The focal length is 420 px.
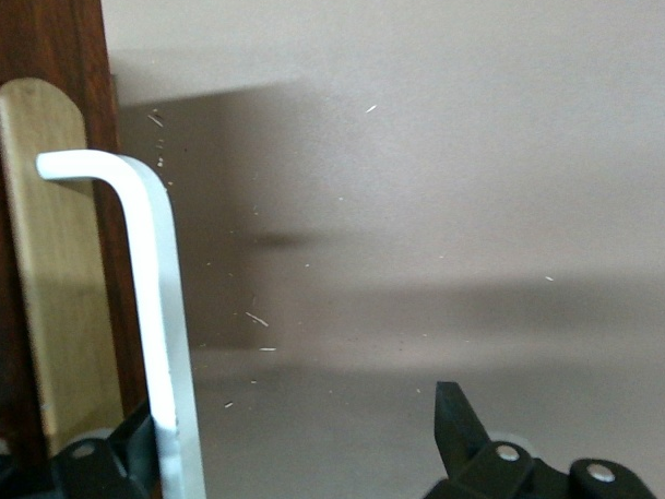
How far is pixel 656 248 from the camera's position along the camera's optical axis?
0.769 feet

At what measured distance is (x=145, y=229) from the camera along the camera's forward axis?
0.376ft

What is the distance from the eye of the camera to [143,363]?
157mm

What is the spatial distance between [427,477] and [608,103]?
0.250 metres

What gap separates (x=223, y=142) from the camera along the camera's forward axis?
0.885 feet

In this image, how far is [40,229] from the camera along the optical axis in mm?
124

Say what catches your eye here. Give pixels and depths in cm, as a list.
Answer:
- handle (159, 311): 11.6 cm

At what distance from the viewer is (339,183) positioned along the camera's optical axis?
261mm

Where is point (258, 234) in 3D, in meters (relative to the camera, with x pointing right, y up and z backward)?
(-0.048, 0.010, -0.273)

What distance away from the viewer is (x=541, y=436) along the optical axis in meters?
0.258

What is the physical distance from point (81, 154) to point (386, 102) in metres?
0.177

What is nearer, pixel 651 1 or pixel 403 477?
pixel 651 1

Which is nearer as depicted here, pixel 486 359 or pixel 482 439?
pixel 482 439

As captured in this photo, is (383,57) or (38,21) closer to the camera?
(38,21)

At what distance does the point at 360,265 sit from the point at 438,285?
49 mm

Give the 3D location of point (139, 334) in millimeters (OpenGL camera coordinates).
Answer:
(-72, -32, -156)

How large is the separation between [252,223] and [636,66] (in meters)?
0.234

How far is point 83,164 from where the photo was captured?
11.9cm
